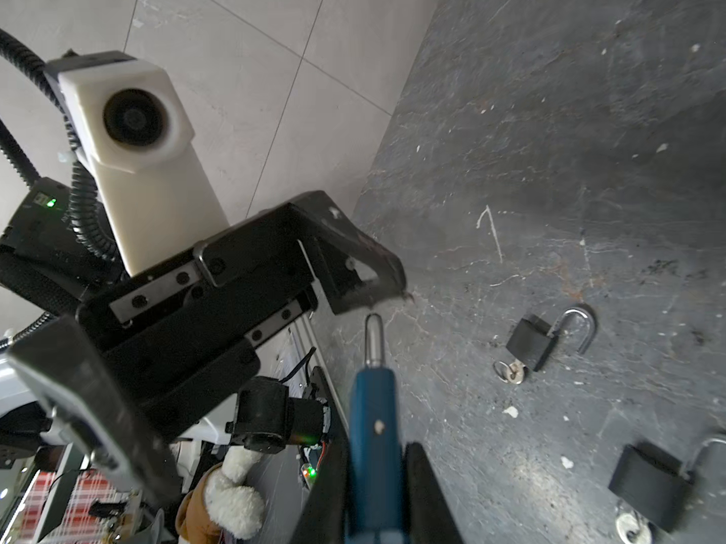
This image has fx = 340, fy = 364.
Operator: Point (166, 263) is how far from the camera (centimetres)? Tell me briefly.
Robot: I'd say 15.5 cm.
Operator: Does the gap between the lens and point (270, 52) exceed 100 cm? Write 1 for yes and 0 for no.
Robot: 0
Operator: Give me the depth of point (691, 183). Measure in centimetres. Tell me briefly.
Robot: 21.1 cm.
